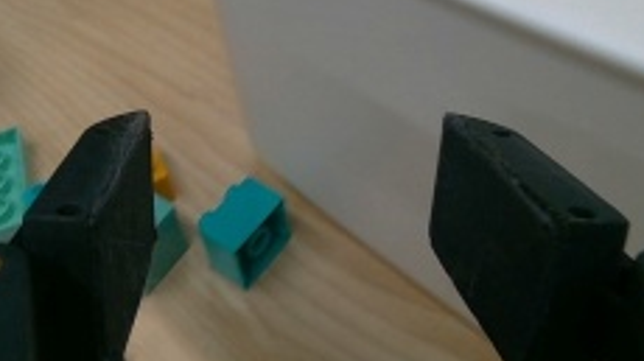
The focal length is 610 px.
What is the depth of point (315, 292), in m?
0.246
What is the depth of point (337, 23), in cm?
16.2
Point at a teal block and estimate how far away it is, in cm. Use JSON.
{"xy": [245, 230], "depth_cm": 23.3}
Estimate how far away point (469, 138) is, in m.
0.091
